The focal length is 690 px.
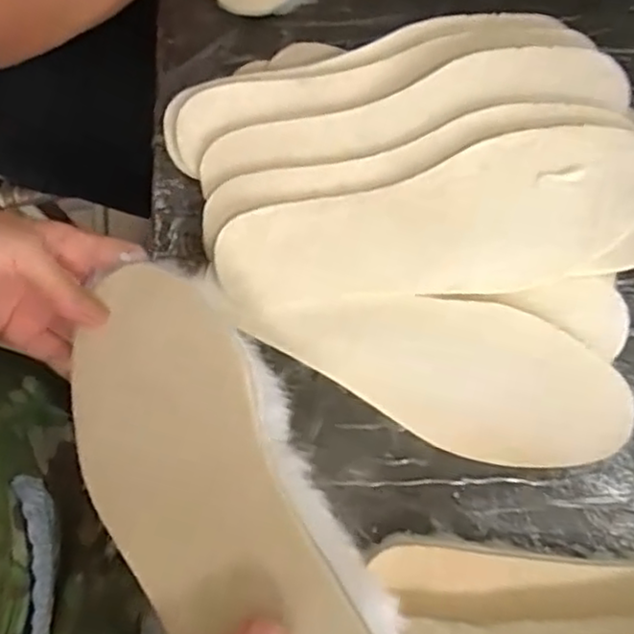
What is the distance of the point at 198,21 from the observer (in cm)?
52.1

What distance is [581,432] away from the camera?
42.2 cm

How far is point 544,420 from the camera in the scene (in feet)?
1.391

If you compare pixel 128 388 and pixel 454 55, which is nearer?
pixel 128 388

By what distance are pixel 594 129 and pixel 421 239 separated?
0.126 meters

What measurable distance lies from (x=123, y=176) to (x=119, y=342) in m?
0.359

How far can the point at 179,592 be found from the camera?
285 millimetres

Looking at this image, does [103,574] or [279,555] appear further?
[103,574]

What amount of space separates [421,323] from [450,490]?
0.341 feet

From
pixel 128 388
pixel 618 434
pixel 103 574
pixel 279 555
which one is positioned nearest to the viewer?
pixel 279 555

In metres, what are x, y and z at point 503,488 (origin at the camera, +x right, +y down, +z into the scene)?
(0.114, 0.105, 0.422)

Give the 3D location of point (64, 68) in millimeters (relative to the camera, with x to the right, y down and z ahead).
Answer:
(-231, -228, 626)

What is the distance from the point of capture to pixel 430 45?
0.449m

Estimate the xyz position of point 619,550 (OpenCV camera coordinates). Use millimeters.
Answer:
(178, 137, 406)

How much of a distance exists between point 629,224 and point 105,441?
0.325 m

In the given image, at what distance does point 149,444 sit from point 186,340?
51 mm

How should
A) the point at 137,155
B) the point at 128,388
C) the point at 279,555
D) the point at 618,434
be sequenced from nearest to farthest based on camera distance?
the point at 279,555, the point at 128,388, the point at 618,434, the point at 137,155

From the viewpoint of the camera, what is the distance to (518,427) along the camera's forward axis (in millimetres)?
426

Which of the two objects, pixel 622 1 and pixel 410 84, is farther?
pixel 622 1

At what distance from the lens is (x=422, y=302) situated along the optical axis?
439 millimetres

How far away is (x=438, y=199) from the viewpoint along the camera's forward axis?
429 millimetres

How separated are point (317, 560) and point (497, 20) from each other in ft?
1.219

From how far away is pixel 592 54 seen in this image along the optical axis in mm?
427
